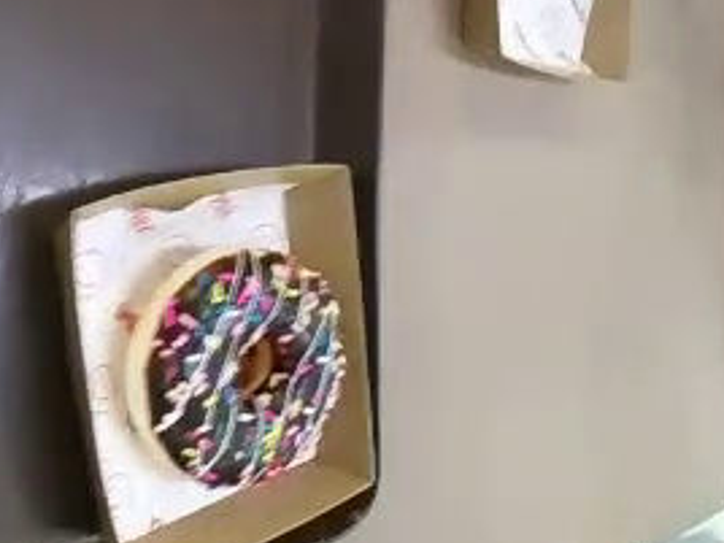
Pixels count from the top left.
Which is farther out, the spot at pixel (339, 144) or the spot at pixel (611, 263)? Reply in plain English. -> The spot at pixel (611, 263), by depth.
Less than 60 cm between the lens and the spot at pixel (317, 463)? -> yes
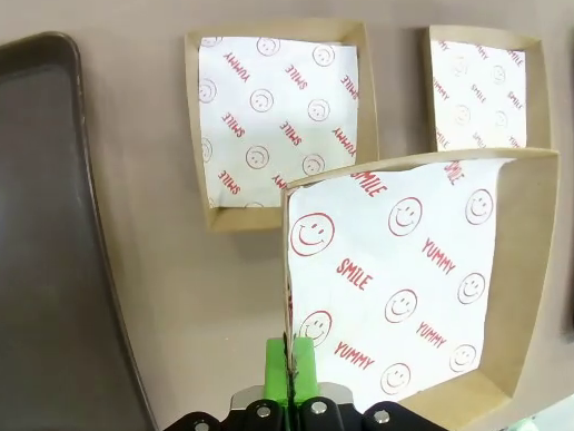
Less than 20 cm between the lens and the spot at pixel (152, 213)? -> no
